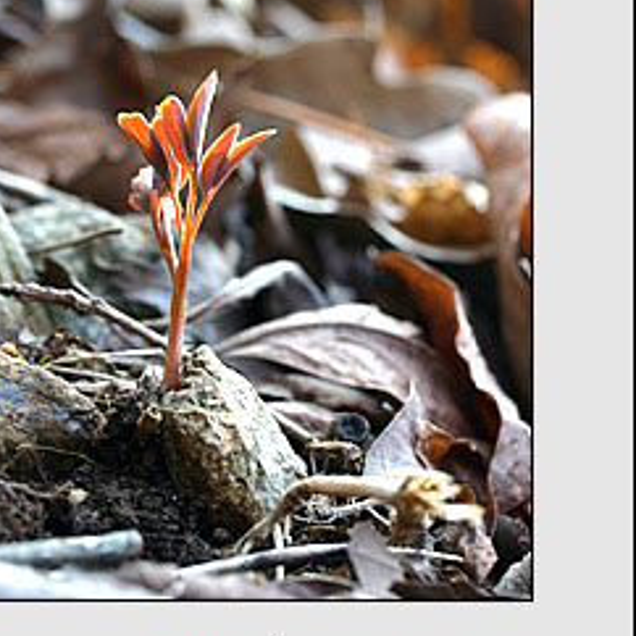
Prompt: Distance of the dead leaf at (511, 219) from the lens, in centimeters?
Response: 42.7 cm.

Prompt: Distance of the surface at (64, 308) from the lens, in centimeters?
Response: 37.0 cm.

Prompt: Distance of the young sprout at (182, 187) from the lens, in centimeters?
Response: 35.7 cm.

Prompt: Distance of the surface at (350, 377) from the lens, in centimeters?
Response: 38.0 cm.

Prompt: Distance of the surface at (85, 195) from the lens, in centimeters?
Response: 39.3 cm.

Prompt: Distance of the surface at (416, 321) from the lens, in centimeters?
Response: 39.9 cm.

